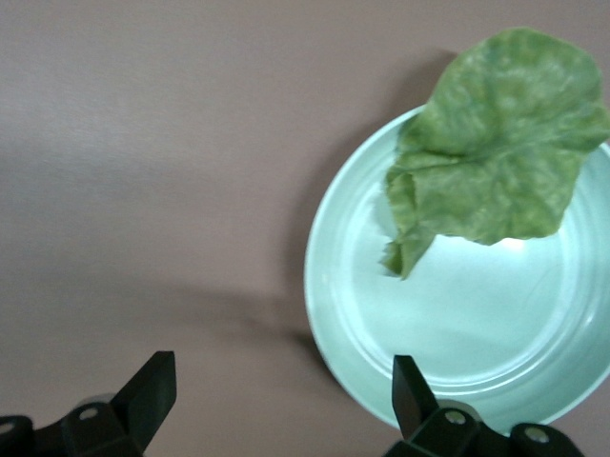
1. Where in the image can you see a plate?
<477, 315>
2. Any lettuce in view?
Yes.
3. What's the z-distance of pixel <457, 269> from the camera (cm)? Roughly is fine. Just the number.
23
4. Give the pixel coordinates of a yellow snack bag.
Yellow snack bag not found.
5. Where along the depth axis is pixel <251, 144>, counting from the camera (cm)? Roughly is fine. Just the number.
21
